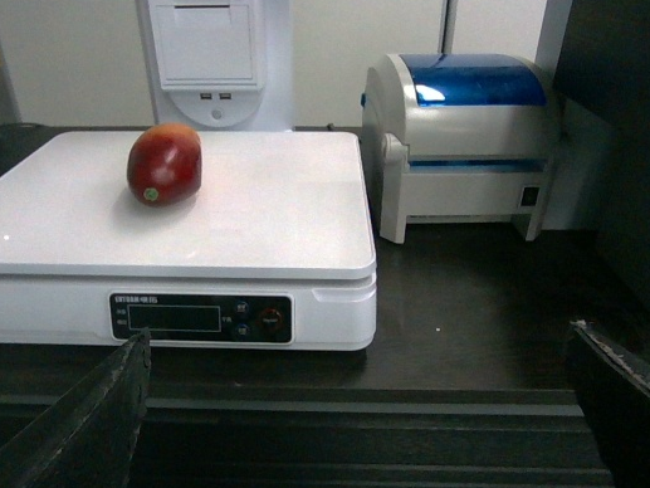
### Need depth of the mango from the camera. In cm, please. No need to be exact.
Around 40 cm.

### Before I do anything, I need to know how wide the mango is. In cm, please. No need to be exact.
6 cm

